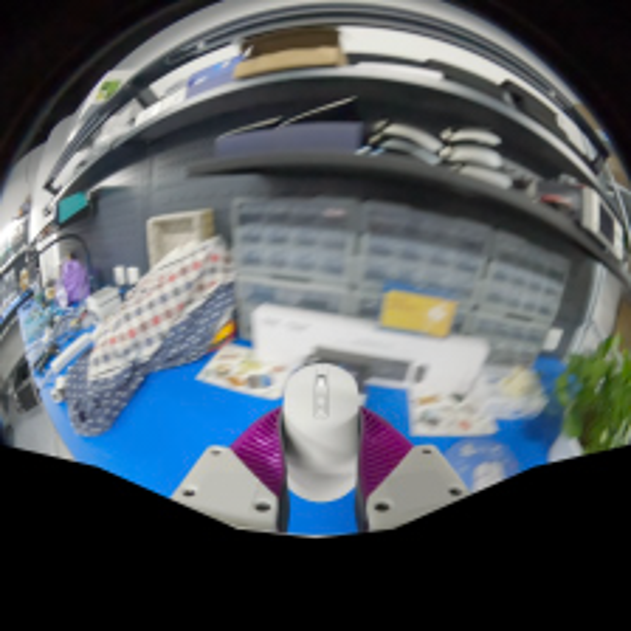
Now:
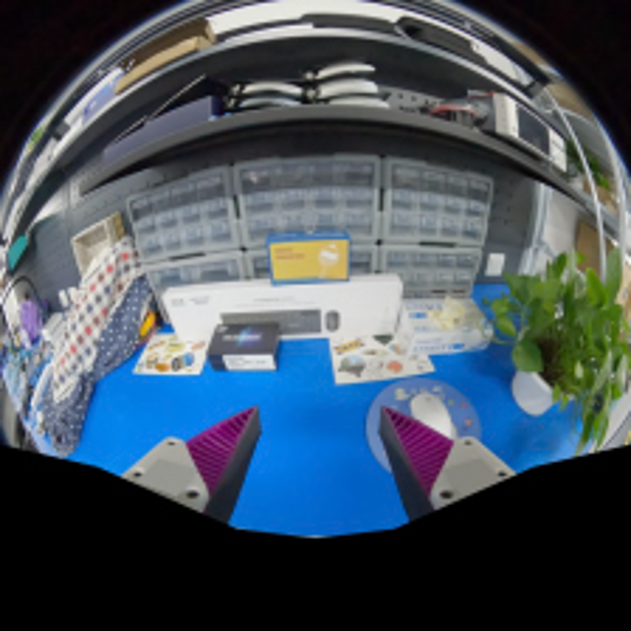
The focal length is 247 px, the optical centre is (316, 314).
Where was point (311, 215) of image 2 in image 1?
[424, 270]
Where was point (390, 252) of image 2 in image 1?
[480, 318]
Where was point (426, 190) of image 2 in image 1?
[520, 266]
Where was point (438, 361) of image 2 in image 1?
[499, 425]
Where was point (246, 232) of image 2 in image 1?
[360, 272]
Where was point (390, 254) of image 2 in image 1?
[480, 321]
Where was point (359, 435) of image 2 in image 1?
hidden
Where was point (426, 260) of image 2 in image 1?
[506, 330]
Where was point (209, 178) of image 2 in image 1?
[335, 208]
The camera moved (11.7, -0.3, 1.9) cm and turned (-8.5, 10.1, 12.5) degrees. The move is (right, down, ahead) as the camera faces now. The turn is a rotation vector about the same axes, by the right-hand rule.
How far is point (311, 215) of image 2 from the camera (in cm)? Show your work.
In image 1: (424, 270)
Lens distortion: too large to triangulate
Depth ~ 46.2 cm
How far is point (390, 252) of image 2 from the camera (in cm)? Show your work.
In image 1: (480, 318)
Lens distortion: too large to triangulate
Depth ~ 50.4 cm
